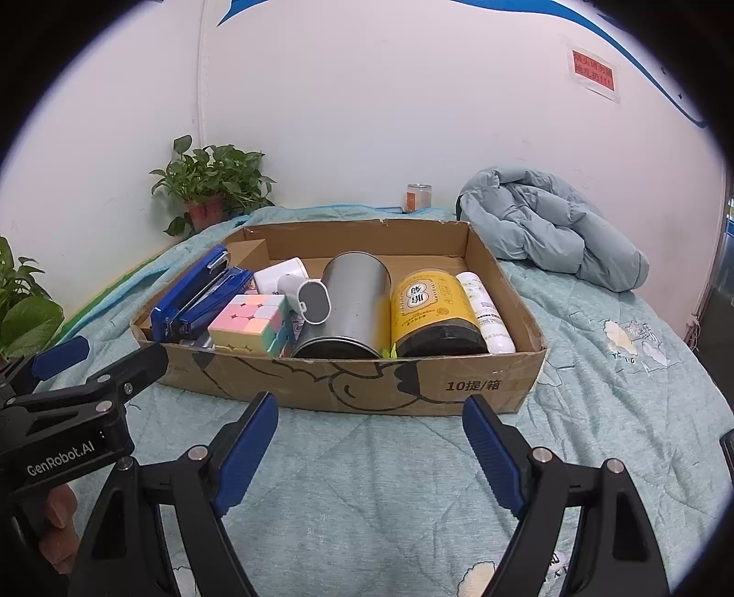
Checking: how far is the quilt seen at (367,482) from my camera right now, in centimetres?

18.1 centimetres.

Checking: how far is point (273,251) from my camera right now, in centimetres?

52.5 centimetres.

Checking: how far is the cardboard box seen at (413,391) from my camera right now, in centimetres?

20.8 centimetres.

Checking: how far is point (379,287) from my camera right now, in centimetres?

28.7 centimetres.

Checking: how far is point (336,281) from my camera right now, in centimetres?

27.0 centimetres.

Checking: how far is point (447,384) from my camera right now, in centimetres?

20.1 centimetres.

